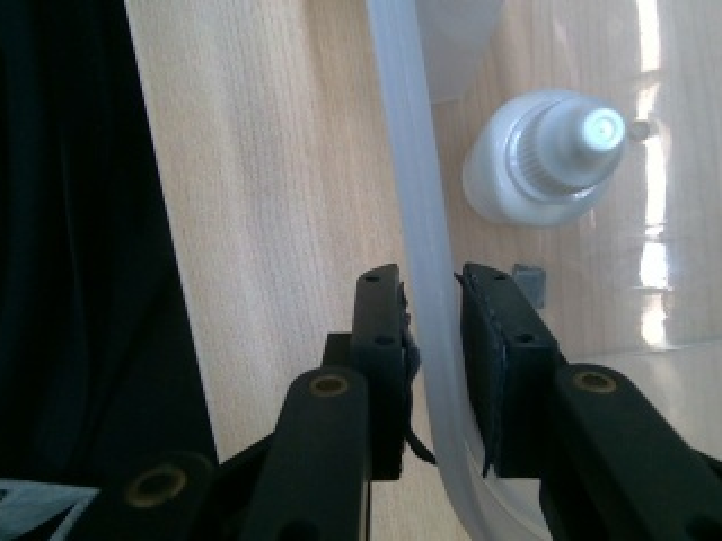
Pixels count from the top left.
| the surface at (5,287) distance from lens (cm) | 19.1 |
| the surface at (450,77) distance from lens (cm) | 15.5 |
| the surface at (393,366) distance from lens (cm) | 7.0 |
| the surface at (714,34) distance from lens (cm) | 14.4 |
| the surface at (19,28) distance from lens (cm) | 17.2 |
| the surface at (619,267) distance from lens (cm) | 15.7 |
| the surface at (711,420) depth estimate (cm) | 16.0 |
